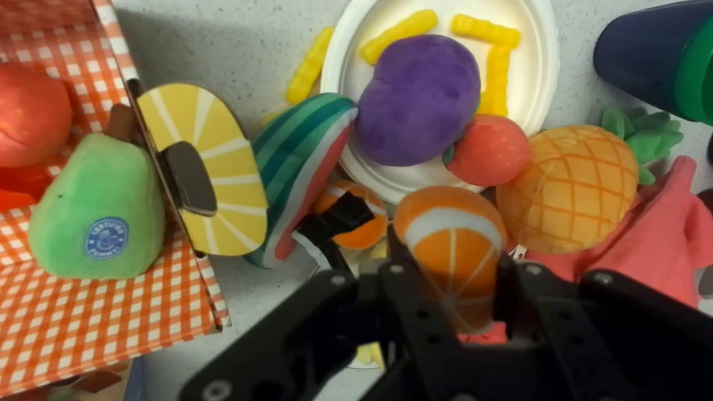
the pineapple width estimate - 3 in
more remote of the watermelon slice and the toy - The watermelon slice
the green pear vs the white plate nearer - The green pear
